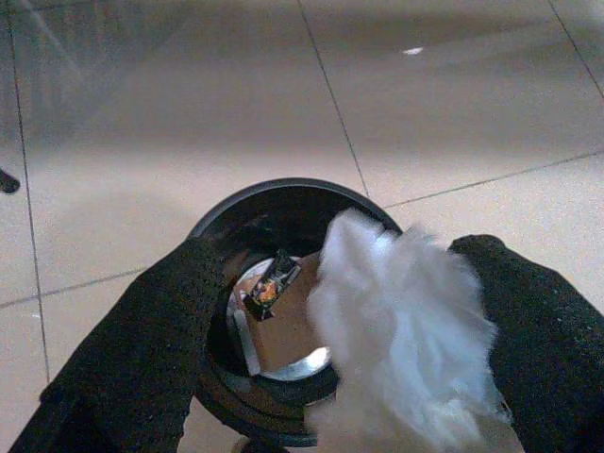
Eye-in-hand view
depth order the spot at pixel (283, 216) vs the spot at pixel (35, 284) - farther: The spot at pixel (35, 284).
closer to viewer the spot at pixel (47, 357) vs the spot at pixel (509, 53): The spot at pixel (47, 357).
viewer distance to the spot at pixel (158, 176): 63.0 centimeters.
